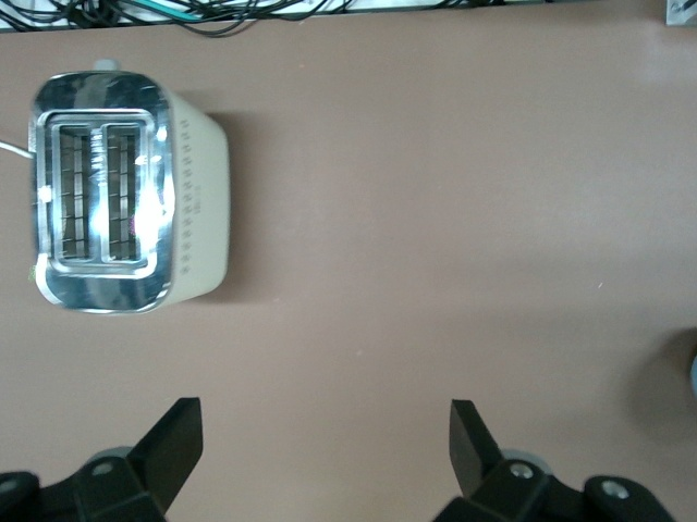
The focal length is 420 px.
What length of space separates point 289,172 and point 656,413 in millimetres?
603

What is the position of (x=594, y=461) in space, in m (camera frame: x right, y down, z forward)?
(0.336, 0.272, 0.580)

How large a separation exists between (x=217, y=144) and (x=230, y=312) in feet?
0.77

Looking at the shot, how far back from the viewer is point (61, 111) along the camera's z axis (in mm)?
423

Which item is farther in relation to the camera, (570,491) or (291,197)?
(291,197)

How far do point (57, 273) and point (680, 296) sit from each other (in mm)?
759

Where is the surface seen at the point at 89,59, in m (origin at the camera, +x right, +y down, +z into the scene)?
(-0.378, -0.299, 0.604)

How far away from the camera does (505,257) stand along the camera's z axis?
57.3cm

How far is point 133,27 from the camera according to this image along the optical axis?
596 mm

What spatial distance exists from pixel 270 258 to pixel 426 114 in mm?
292

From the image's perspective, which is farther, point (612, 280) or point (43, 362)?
point (43, 362)

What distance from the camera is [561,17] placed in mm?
550

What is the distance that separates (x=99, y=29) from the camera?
0.60 m

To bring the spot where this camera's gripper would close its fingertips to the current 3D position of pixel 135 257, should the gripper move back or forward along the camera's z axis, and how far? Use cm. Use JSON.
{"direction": "forward", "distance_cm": 28.3}

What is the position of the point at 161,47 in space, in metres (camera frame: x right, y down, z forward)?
(-0.270, -0.311, 0.594)

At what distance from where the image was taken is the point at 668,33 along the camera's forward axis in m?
0.54

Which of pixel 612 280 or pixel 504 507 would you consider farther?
pixel 612 280

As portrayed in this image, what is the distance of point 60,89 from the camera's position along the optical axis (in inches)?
16.60

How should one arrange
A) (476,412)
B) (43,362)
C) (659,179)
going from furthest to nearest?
(43,362), (659,179), (476,412)

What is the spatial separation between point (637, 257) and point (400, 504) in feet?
1.56

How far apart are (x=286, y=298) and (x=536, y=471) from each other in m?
0.52

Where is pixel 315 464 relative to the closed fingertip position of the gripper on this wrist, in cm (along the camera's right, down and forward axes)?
(-4.3, 22.8, 44.8)

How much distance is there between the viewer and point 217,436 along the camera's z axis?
2.040ft

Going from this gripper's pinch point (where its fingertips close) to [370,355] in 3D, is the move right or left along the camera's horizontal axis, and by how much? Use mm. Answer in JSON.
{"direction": "right", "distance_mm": 37}

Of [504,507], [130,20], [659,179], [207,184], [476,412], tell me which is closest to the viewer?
[504,507]

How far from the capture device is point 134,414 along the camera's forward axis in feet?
2.07

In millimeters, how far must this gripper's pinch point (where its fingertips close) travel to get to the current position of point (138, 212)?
363
